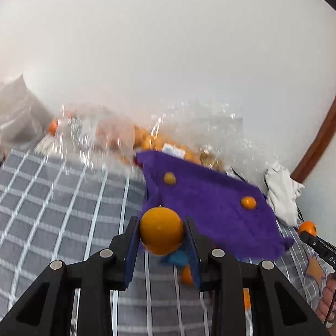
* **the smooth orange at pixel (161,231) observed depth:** 10.2 centimetres.
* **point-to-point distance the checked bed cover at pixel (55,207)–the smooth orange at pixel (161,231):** 20.0 centimetres.
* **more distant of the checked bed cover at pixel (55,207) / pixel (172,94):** Pixel (172,94).
